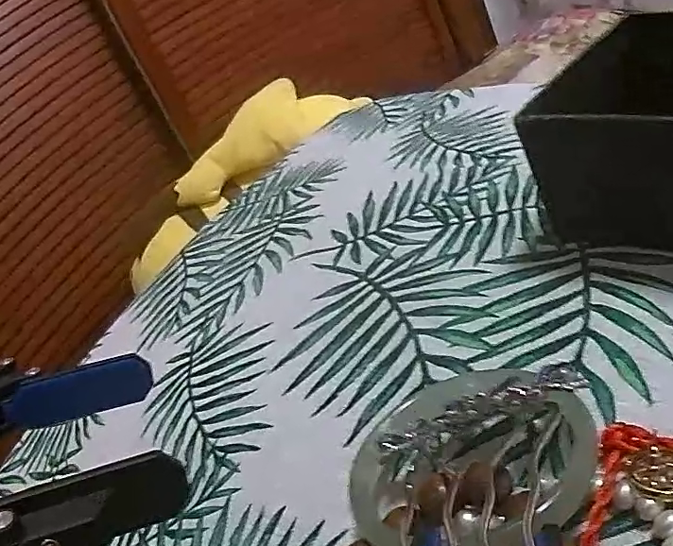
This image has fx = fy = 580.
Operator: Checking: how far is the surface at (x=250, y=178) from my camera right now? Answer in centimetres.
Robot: 76.0 centimetres
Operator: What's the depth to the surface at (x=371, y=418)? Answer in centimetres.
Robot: 19.9 centimetres
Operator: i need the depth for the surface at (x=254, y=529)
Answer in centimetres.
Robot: 18.7 centimetres
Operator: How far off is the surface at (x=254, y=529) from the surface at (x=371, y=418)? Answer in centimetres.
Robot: 5.7 centimetres
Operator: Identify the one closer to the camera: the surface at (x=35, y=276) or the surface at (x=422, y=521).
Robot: the surface at (x=422, y=521)
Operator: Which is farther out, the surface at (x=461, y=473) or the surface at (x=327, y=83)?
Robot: the surface at (x=327, y=83)
